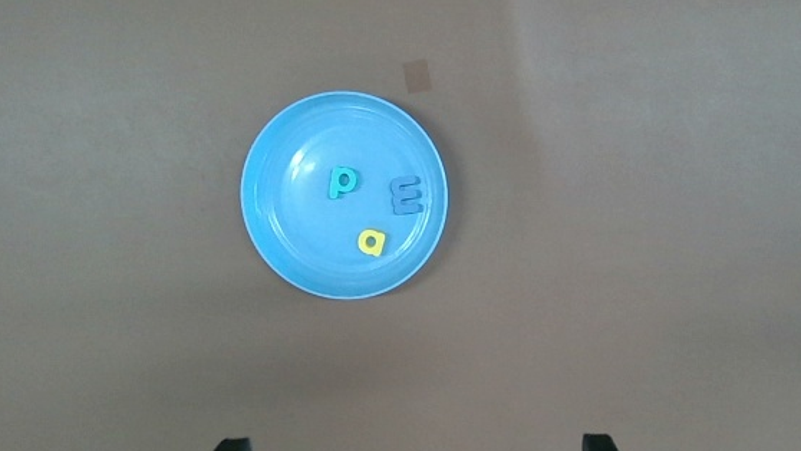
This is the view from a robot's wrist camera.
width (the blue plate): 0.20 m
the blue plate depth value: 0.54 m
